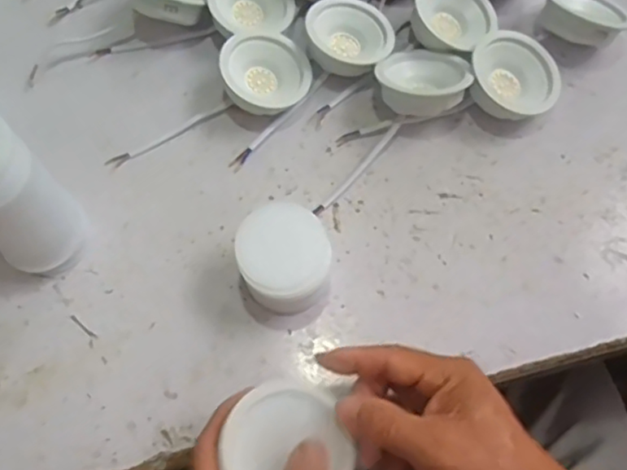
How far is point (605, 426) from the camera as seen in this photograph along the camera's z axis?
0.56 meters

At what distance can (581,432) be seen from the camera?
21.73 inches

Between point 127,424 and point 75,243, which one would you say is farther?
point 75,243

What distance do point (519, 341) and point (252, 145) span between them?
0.24m

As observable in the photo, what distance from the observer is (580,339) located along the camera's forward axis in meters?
0.43

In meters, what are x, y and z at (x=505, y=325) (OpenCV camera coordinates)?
(0.129, 0.061, 0.430)

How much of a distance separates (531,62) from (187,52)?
27.7 centimetres

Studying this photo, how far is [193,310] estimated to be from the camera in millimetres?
436

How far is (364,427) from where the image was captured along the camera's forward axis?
33.0 centimetres

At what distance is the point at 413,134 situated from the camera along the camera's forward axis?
490 mm

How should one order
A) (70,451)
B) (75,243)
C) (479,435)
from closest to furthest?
1. (479,435)
2. (70,451)
3. (75,243)

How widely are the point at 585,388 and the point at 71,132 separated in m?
0.50

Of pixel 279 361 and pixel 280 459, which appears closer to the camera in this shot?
pixel 280 459

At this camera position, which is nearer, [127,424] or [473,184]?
[127,424]

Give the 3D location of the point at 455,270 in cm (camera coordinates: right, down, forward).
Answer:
(10.0, 2.5, 44.6)

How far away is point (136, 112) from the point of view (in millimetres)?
500

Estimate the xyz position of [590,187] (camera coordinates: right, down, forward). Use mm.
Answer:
(204, -35, 473)

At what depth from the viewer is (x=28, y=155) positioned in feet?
1.24

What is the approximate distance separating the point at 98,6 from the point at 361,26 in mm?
231

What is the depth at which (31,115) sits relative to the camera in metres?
0.49

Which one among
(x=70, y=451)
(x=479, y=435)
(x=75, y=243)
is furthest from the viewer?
(x=75, y=243)

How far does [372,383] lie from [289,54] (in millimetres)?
273

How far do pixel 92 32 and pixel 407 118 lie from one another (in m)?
0.28
